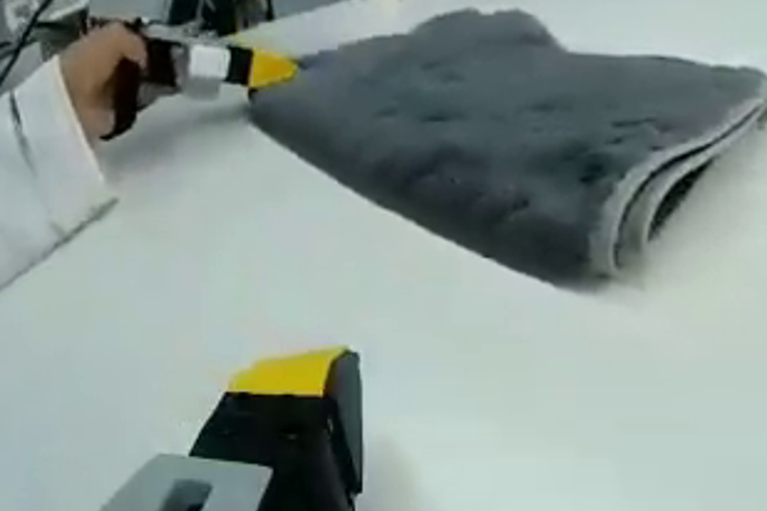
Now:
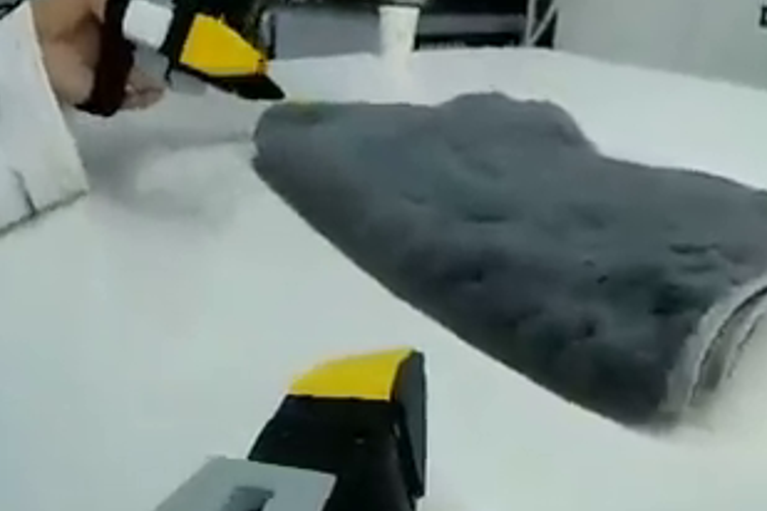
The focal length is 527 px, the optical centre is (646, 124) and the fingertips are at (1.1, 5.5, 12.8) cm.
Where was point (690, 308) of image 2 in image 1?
[609, 174]
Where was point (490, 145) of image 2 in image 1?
[461, 58]
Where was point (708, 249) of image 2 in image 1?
[642, 122]
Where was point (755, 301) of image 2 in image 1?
[676, 164]
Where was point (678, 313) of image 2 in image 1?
[600, 180]
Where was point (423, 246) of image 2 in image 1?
[388, 152]
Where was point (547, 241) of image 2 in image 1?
[495, 131]
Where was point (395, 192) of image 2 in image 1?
[368, 112]
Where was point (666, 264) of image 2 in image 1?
[597, 137]
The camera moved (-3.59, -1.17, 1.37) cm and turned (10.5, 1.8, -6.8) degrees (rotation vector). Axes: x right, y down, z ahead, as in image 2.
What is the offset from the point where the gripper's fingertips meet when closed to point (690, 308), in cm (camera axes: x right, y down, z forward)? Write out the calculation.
Same point in image 1: (609, 174)
Lens distortion: small
Corrected for the turn = (609, 174) rotated by (-10.5, -1.8, 6.8) degrees = (579, 268)
Parallax in x = 579 - 690 = -111 px
Pixels from centre = 579 - 646 = -67 px
Depth = (focal length * move right - pixels from centre * move ahead) / parallax = (527 * (-3.59) - (-67) * 1.37) / (-111) = (-1891.93 - (-91.79)) / (-111) = -1800.14 / (-111) = 16.2 cm
Right of the camera ≈ 1.4 cm
Down from the camera ≈ 6.0 cm
From the fingertips = (right, down, depth) - fingertips = (1.4, 6.0, 16.2) - (1.1, 5.5, 12.8) = (0.3, 0.5, 3.4) cm
Between the fingers? no
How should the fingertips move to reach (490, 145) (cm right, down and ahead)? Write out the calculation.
Same point in image 1: (461, 58)
Lens distortion: too large to triangulate
Depth ≈ 30.8 cm
Right of the camera ≈ -9.4 cm
Down from the camera ≈ 1.3 cm
From the fingertips = (right, down, depth) - fingertips = (-9.4, 1.3, 30.8) - (1.1, 5.5, 12.8) = (-10.5, -4.2, 18.0) cm
Between the fingers? no
